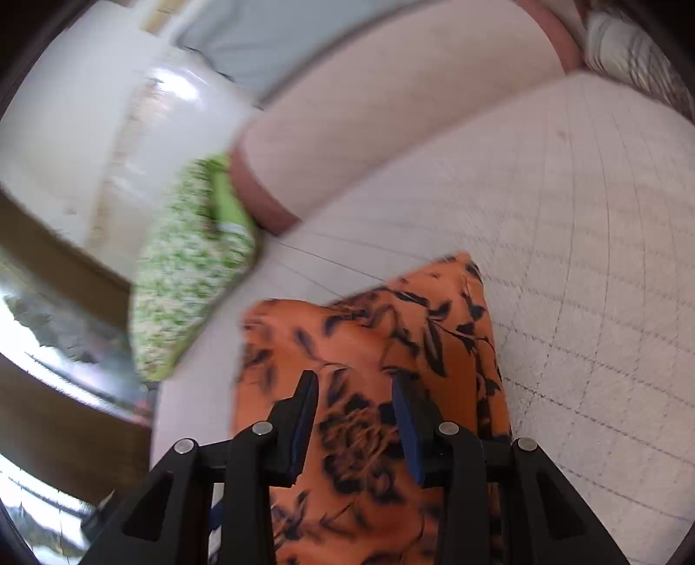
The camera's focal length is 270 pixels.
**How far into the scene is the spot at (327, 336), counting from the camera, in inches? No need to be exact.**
~7 inches

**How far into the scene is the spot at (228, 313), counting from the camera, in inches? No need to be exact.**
~19 inches

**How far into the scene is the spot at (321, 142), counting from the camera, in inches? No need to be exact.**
~16 inches

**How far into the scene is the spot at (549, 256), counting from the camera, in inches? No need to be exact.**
~6 inches

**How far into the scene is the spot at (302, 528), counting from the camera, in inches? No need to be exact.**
~5 inches

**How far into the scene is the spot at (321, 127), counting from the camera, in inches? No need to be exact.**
~15 inches

